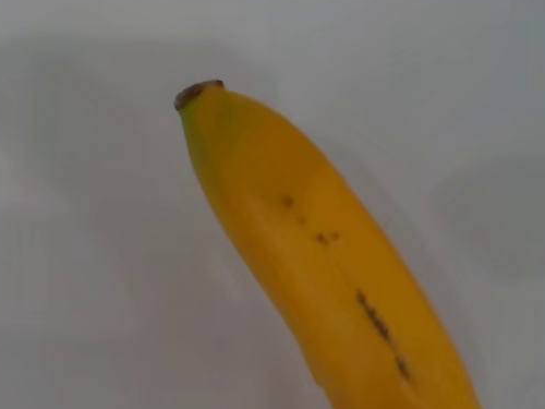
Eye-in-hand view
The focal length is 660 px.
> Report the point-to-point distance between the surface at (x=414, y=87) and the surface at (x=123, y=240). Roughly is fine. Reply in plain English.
The segment joining the surface at (x=414, y=87) and the surface at (x=123, y=240) has a length of 12 cm.
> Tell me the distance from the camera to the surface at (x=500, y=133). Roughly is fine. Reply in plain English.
The z-distance from the camera to the surface at (x=500, y=133) is 25 cm.
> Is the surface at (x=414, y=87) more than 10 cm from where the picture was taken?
Yes
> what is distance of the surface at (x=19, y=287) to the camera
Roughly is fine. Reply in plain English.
The estimated depth of the surface at (x=19, y=287) from the camera is 21 cm.
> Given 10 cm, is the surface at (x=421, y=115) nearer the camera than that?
No
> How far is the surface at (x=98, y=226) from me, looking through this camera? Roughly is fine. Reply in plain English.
The image puts the surface at (x=98, y=226) at a depth of 22 cm.
